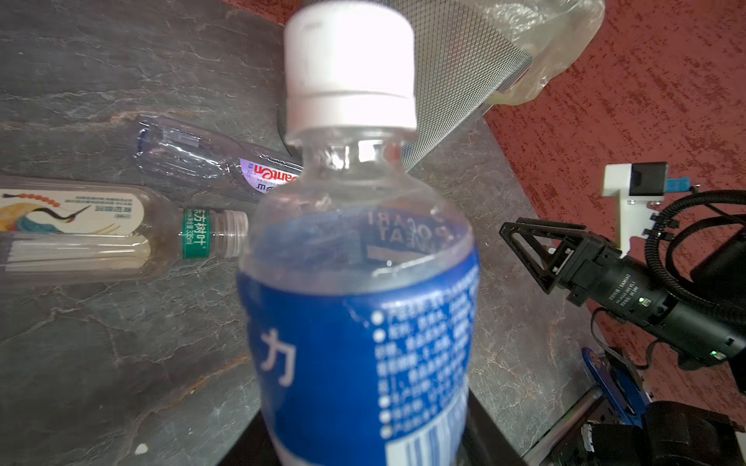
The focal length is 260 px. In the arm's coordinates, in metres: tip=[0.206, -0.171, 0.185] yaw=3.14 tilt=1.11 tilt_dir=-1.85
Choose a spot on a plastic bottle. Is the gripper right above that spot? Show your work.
Plastic bottle: at (81, 232)
Spot straight below the gripper: (266, 402)
Gap right in the picture ~ -0.142 m
Gap up in the picture ~ 0.084 m
Picture right, in the arm's axes = (cos(yaw), sin(yaw)) = (cos(3.14), sin(3.14)) = (-1.000, 0.002)
Picture up, in the arm's axes = (-sin(yaw), cos(yaw)) = (-0.002, -1.000)
Move = gap right * picture right + gap up * picture up = -0.142 * (-1.000, 0.002) + 0.084 * (-0.002, -1.000) = (0.142, -0.084) m
Target = tip + move = (0.206, -0.171) + (0.142, -0.084) = (0.348, -0.255) m
Distance to move = sqrt(0.142**2 + (-0.084)**2) = 0.165 m
Lined up (within 0.02 m)? 0.165 >= 0.02, so no
